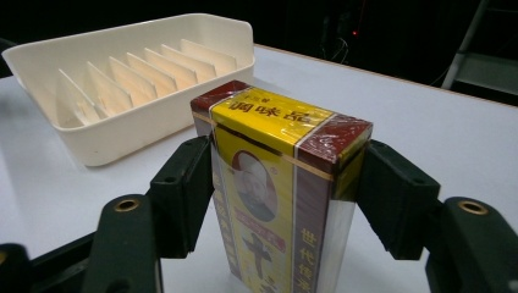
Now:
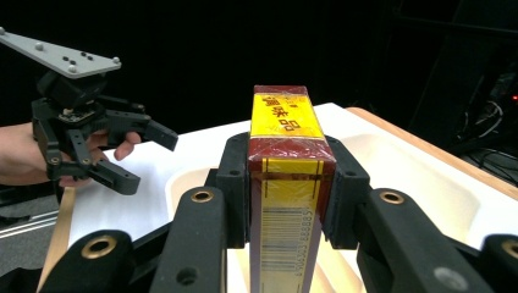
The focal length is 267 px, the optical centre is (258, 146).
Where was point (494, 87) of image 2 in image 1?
[338, 25]
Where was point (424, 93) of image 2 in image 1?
[285, 33]
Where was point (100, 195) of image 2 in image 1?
out of view
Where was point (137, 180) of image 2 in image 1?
out of view
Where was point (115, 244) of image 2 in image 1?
on the gripper
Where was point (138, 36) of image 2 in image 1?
out of view
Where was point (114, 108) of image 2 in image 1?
out of view
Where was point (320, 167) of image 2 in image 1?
moved
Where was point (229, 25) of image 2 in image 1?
out of view
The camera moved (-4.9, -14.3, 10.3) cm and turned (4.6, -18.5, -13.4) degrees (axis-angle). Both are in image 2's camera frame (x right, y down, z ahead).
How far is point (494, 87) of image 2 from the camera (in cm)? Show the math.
In image 1: (338, 25)
Lens distortion: small
Corrected for the turn = (338, 25) rotated by (-4.6, 18.5, 13.4) degrees = (470, 66)
Parallax in x = 470 - 494 = -24 px
Pixels from centre = 470 - 258 = 212 px
Depth = (focal length * move right - pixels from centre * move ahead) / parallax = (267 * (-4.9) - 212 * 10.3) / (-24) = (-1308.3 - 2183.6) / (-24) = -3491.9 / (-24) = 145.5 cm
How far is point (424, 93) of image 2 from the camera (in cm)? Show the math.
In image 1: (285, 33)
Lens distortion: small
Corrected for the turn = (285, 33) rotated by (-4.6, 18.5, 13.4) degrees = (401, 68)
Parallax in y = 68 - 93 = -25 px
Pixels from centre = 68 - 146 = -78 px
Depth = (focal length * move down - pixels from centre * move ahead) / parallax = (267 * (-14.3) - (-78) * 10.3) / (-25) = (-3818.1 - (-803.4)) / (-25) = -3014.7 / (-25) = 120.6 cm
